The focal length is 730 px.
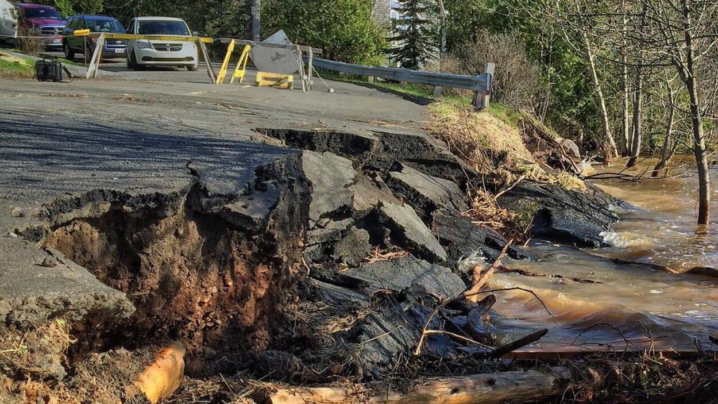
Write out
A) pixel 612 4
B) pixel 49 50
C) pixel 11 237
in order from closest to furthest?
pixel 11 237 < pixel 612 4 < pixel 49 50

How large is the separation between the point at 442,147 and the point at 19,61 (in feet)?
39.7

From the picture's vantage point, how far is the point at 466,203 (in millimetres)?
9891

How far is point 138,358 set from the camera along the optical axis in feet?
12.3

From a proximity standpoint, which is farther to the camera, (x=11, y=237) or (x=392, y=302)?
(x=392, y=302)

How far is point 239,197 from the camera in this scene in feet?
15.7

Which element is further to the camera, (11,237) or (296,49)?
(296,49)

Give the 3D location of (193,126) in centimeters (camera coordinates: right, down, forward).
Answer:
(-191, -87, 843)

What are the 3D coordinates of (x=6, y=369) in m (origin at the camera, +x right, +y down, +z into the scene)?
(-1.42, 0.67, 2.92)

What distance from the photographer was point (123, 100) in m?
11.2

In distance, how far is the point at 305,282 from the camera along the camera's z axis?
5.66 metres

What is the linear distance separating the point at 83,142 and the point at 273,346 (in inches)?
119

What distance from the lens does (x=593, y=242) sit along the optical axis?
980 cm

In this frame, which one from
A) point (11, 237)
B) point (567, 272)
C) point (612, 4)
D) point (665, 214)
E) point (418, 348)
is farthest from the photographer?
point (612, 4)

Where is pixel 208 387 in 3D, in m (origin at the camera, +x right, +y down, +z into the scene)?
(-0.84, 1.03, 4.04)

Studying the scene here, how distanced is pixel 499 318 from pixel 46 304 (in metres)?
4.45

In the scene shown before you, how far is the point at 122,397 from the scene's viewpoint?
3408mm

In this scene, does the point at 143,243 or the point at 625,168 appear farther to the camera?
the point at 625,168

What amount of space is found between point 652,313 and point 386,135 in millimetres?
4254

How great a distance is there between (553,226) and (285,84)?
26.9 feet

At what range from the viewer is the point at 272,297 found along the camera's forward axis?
4746mm

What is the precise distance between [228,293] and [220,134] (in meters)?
3.67

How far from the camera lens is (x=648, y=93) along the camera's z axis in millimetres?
13125
